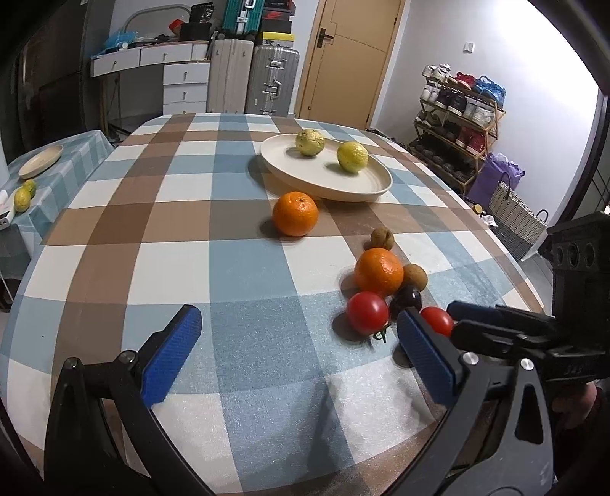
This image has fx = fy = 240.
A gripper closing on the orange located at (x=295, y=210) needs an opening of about 1.9 inches.
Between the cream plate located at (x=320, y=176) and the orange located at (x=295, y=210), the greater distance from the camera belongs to the cream plate.
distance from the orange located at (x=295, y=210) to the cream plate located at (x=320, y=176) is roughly 6.5 inches
